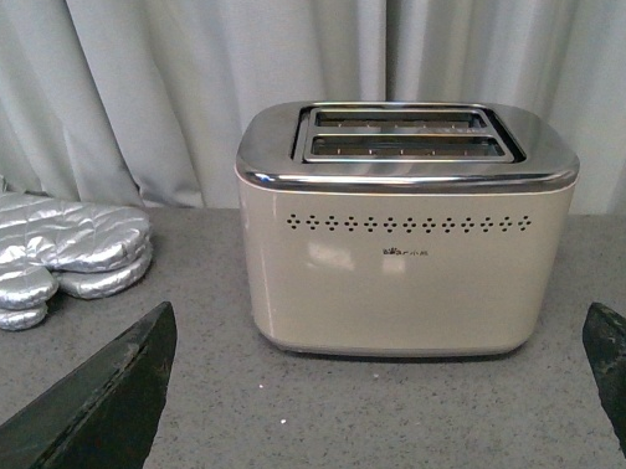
Laterally, the toaster lies away from the gripper tips by 4.3 centimeters right.
For the fingertips to be even with the toaster, the arm must advance 21.0 centimeters.
